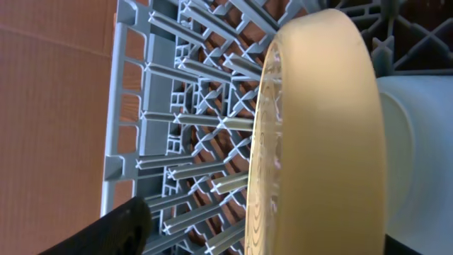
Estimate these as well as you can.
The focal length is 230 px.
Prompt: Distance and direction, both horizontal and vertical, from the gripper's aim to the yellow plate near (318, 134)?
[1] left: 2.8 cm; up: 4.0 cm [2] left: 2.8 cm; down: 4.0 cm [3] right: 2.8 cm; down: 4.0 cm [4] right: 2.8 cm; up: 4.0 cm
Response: [4] right: 2.8 cm; up: 4.0 cm

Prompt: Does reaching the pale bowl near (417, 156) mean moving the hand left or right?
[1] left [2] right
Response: [2] right

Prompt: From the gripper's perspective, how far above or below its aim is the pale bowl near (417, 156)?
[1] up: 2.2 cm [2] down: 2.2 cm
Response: [1] up: 2.2 cm

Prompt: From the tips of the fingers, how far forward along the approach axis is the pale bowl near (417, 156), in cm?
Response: 0.6 cm

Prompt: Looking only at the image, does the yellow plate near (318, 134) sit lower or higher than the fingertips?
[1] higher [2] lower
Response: [1] higher

